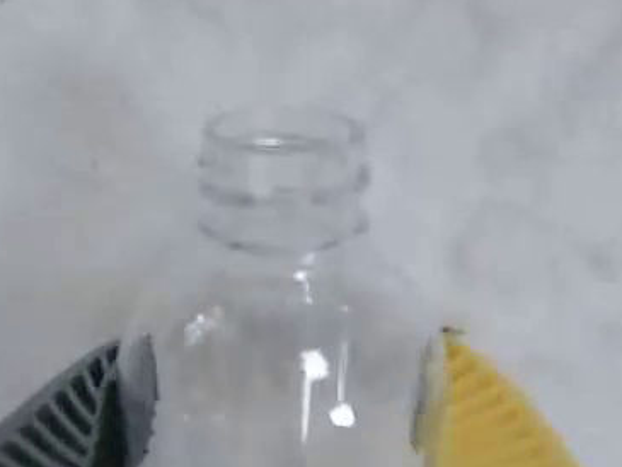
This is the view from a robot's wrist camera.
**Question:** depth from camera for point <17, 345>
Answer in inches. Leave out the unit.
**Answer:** 6.4

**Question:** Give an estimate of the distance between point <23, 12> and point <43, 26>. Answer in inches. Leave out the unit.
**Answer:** 0.2

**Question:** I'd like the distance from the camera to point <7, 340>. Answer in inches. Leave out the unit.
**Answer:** 6.4

